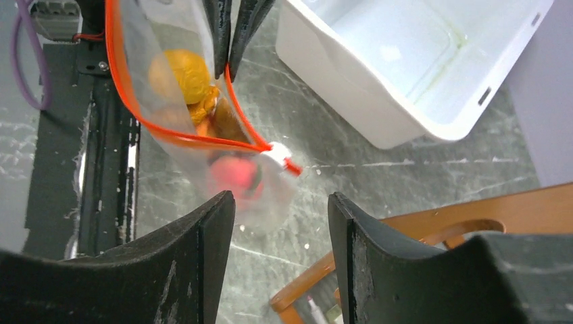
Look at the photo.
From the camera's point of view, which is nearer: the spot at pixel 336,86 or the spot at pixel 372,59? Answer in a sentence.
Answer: Depth-wise, of the spot at pixel 336,86 and the spot at pixel 372,59, the nearer is the spot at pixel 336,86.
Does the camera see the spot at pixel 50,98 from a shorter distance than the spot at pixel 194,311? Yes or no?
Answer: No
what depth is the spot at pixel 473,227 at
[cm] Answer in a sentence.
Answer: The z-distance from the camera to the spot at pixel 473,227 is 23.3cm.
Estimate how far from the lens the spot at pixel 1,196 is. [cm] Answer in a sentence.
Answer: In this image, the depth of the spot at pixel 1,196 is roughly 33.9cm.
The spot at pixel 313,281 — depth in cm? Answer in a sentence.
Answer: From the viewpoint of this photo, the spot at pixel 313,281 is 36.3cm away.
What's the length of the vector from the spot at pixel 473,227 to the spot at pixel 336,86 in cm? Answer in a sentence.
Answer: The real-world distance between the spot at pixel 473,227 and the spot at pixel 336,86 is approximately 25.9cm.
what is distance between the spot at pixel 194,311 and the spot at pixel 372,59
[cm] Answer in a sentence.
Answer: Measured point to point, the spot at pixel 194,311 and the spot at pixel 372,59 are 54.1cm apart.
